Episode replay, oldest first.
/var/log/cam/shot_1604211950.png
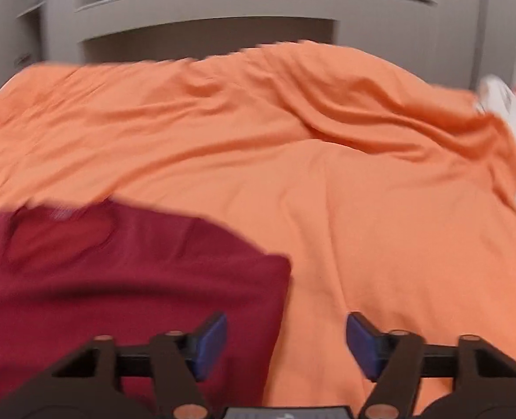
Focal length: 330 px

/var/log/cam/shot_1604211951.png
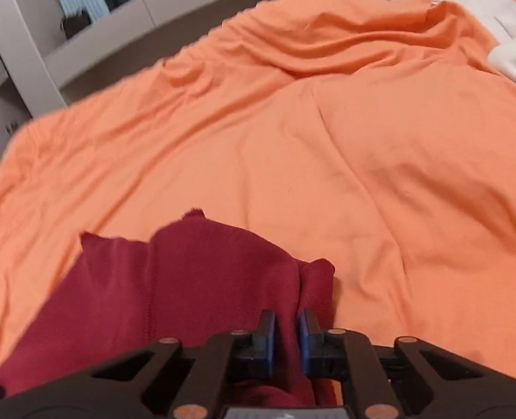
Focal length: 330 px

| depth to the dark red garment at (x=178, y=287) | 0.18 metres. |
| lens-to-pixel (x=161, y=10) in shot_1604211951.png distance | 1.38 metres. |
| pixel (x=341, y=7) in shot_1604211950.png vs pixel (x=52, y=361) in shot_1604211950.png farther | Pixel (x=341, y=7) in shot_1604211950.png. |
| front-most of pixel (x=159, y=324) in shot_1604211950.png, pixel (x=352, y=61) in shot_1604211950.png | Pixel (x=159, y=324) in shot_1604211950.png. |
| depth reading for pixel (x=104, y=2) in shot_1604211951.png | 1.68 metres. |
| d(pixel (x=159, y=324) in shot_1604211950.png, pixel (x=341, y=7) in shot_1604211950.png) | 1.58 metres. |
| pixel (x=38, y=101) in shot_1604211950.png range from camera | 0.91 metres. |
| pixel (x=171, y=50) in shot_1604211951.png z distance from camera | 1.69 metres. |
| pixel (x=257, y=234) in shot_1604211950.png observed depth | 0.32 metres. |
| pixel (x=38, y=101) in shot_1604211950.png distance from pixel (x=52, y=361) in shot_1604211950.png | 1.08 metres. |
